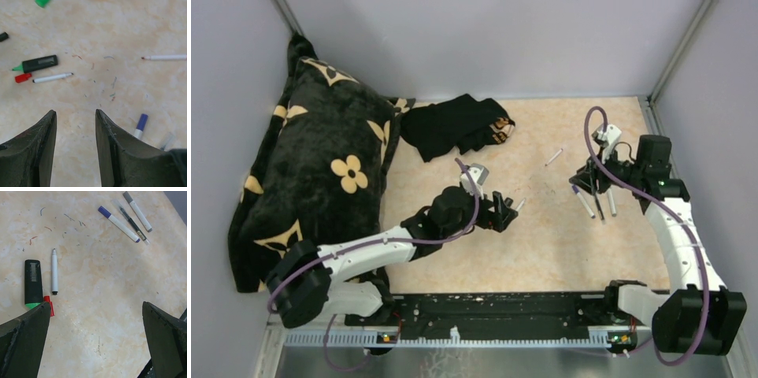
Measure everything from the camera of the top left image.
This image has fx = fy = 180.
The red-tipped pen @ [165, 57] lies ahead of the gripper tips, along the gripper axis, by 19.0 cm.
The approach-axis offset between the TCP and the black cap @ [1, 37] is 26.9 cm.
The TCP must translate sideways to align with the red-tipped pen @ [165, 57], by 16.9 cm to the right.
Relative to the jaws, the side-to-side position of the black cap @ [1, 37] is 17.7 cm to the left.
